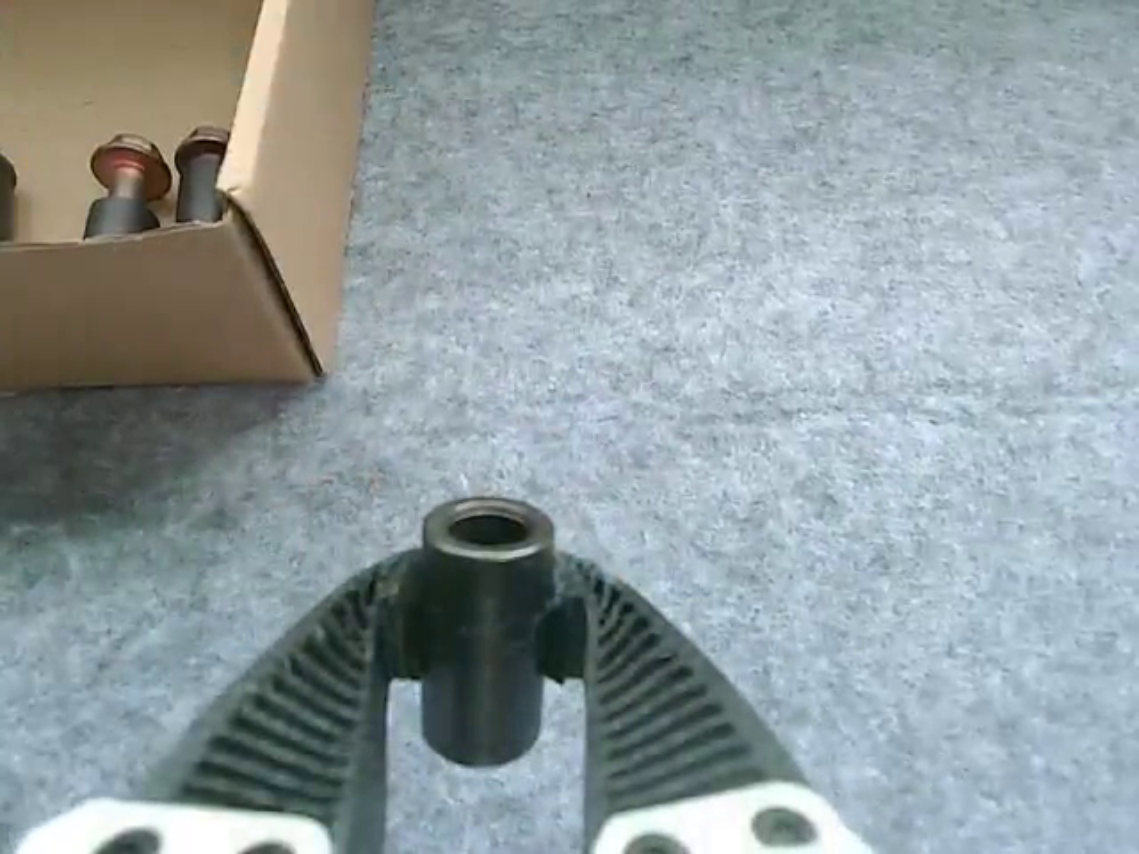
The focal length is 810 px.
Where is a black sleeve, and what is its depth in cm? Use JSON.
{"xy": [483, 614], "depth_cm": 10.9}
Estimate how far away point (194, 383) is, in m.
0.198
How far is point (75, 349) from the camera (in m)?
0.181
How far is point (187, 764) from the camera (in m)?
0.080
